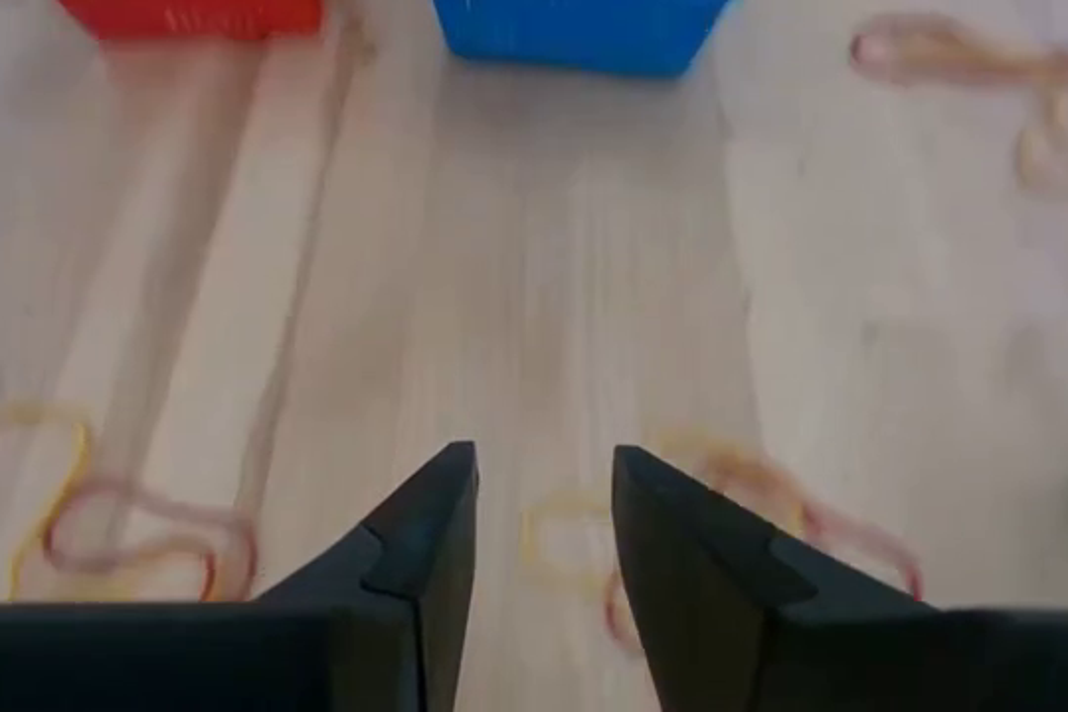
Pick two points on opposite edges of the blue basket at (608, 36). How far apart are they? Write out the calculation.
Actual size ≈ 12.8 cm
Edges: (445, 38), (705, 38)
Size in the image = 705 - 445 = 260 px
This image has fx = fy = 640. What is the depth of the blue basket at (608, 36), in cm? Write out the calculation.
Depth = focal length * actual size / size in the image = 640 * 12.8 / 260 = 31.5 cm
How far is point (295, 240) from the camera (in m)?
0.287
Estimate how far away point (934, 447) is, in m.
0.243
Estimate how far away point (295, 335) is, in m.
0.266
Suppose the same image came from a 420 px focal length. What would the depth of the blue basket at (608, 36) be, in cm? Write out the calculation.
Depth = focal length * actual size / size in the image = 420 * 12.8 / 260 = 20.7 cm
